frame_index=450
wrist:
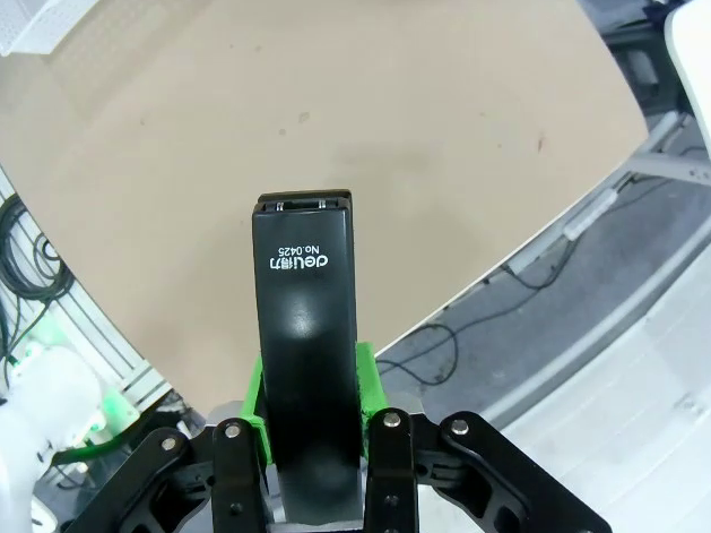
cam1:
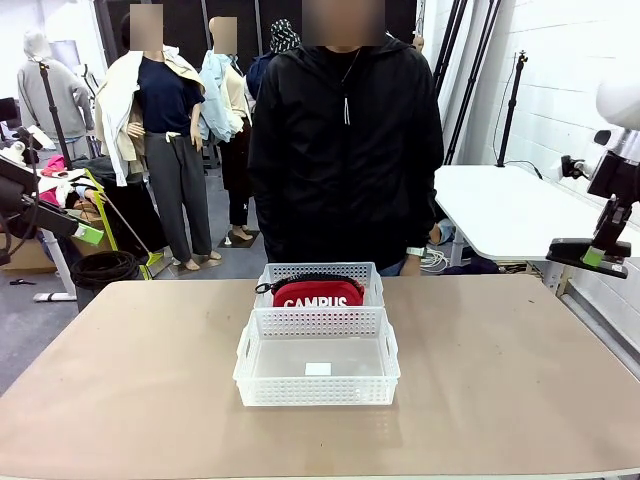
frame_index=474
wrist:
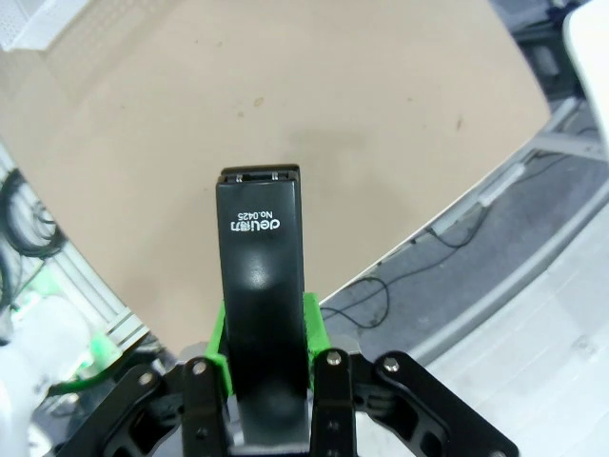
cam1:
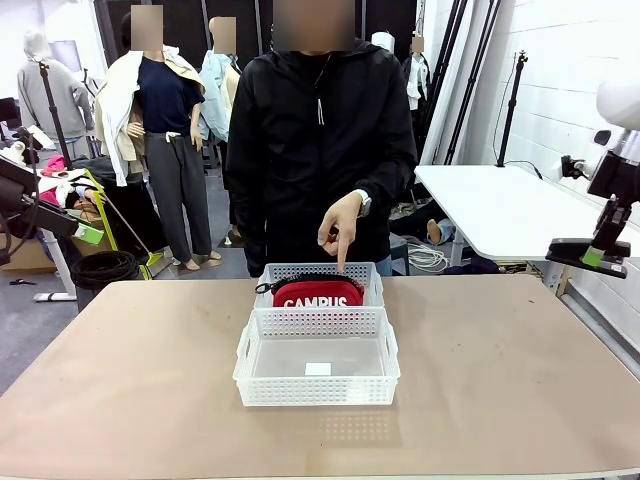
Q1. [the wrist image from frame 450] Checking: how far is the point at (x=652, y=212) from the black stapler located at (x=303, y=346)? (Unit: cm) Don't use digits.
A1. one hundred seventy-five centimetres

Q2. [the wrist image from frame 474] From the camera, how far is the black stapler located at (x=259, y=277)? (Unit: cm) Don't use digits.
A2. eleven centimetres

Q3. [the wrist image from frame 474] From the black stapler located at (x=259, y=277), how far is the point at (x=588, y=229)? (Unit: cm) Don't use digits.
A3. one hundred ninety-one centimetres

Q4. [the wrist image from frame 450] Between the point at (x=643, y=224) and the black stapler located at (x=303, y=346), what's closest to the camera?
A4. the black stapler located at (x=303, y=346)

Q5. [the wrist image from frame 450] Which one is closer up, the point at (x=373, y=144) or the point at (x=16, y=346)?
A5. the point at (x=373, y=144)

